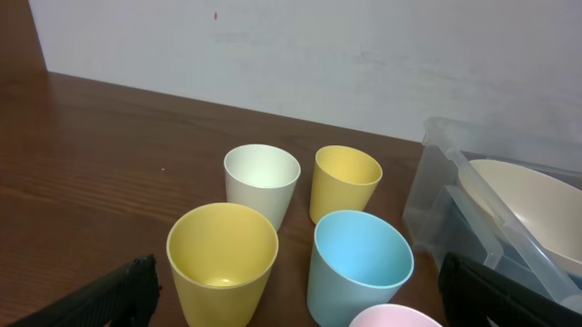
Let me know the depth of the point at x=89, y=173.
Roughly 37.0 cm from the viewpoint.

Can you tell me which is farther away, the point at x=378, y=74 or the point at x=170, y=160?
The point at x=378, y=74, by depth.

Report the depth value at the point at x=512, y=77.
53.7 cm or so.

